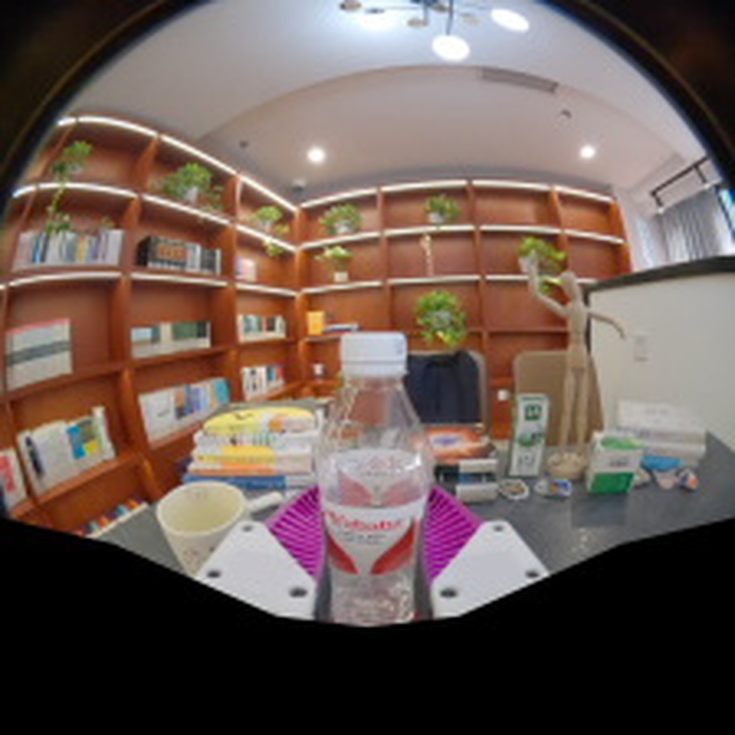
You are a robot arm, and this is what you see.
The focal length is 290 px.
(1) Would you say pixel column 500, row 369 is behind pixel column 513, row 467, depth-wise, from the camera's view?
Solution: yep
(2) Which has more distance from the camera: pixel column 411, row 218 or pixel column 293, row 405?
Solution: pixel column 411, row 218
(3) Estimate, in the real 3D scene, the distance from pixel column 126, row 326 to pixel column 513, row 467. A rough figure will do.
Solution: 1.5 meters
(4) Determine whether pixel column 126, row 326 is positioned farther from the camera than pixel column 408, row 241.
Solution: nope
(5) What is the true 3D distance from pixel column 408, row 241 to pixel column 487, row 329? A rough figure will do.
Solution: 1.0 meters
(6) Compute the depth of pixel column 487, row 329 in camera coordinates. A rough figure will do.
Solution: 2.1 meters
